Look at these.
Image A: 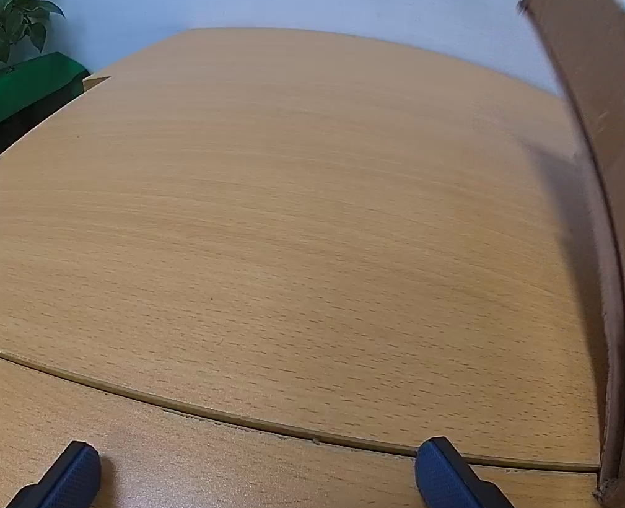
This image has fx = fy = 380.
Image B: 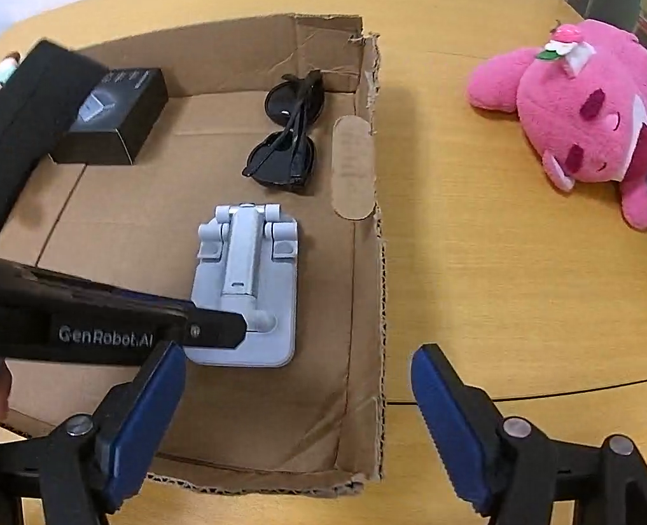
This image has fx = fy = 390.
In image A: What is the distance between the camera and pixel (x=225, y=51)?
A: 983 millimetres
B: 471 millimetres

B

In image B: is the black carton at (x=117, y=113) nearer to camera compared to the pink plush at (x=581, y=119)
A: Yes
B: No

B

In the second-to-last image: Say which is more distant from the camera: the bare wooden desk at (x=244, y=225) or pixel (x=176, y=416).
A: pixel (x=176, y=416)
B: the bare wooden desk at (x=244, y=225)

B

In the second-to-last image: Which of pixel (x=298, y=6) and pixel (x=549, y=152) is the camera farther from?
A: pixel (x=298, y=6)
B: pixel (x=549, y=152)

A

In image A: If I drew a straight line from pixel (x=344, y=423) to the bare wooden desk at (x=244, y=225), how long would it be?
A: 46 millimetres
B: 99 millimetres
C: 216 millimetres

B

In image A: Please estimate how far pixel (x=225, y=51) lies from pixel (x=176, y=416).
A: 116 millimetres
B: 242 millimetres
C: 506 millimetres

C

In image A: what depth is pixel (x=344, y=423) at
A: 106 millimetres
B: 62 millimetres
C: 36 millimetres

A

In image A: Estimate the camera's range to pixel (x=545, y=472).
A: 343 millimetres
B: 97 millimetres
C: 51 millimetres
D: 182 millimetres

B

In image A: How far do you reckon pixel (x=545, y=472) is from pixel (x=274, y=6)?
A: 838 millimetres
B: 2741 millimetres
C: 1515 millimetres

A

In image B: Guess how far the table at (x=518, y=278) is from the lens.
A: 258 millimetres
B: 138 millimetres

A

